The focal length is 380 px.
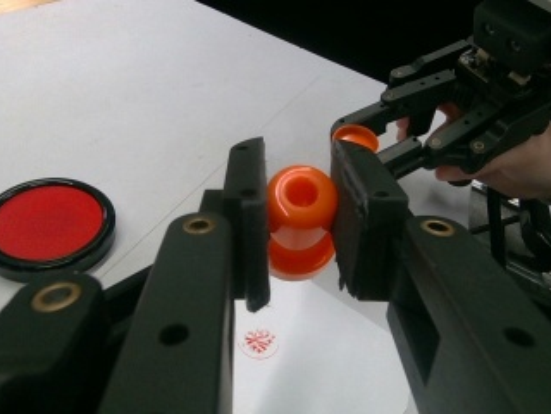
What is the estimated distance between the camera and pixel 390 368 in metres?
0.21

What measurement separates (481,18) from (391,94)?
2.36 inches

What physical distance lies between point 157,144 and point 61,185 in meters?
0.09

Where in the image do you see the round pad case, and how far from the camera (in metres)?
[45, 226], 0.204 metres

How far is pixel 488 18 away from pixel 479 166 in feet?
0.26

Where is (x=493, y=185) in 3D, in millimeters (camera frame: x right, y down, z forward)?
(162, -16, 278)

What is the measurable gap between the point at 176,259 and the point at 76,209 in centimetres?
18.3

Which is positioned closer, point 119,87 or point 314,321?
point 314,321

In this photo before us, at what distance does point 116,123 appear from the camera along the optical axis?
299mm

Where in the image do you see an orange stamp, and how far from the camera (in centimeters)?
(300, 219), 9.5 centimeters

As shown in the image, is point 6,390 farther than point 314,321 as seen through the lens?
No

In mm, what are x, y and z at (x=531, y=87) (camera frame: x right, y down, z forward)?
(144, -67, 210)

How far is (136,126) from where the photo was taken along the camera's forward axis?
0.30 metres

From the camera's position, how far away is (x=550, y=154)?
24.0cm

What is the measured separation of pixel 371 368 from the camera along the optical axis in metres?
0.21

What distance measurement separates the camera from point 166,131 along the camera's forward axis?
307 millimetres

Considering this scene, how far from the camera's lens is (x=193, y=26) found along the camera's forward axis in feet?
1.53

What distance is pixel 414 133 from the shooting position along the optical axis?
266 mm

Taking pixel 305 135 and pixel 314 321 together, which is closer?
pixel 314 321
